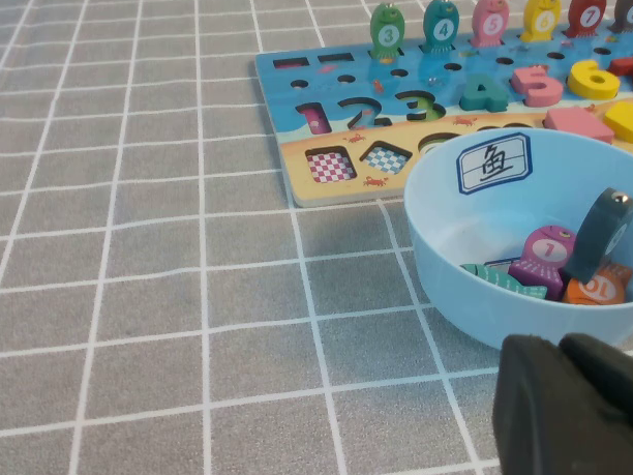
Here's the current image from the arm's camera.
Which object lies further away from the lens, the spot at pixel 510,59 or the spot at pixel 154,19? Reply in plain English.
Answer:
I think the spot at pixel 154,19.
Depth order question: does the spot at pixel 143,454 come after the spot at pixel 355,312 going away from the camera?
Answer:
No.
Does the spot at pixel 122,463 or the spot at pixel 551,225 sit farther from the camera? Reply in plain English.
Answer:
It's the spot at pixel 551,225.
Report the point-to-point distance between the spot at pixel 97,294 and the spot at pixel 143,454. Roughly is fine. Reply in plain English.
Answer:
They're about 9 centimetres apart.
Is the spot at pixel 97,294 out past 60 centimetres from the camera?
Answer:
No.
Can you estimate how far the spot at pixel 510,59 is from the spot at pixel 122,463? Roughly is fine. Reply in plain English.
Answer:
About 37 centimetres apart.
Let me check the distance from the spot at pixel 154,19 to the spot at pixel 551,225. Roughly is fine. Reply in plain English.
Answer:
I'd say 38 centimetres.
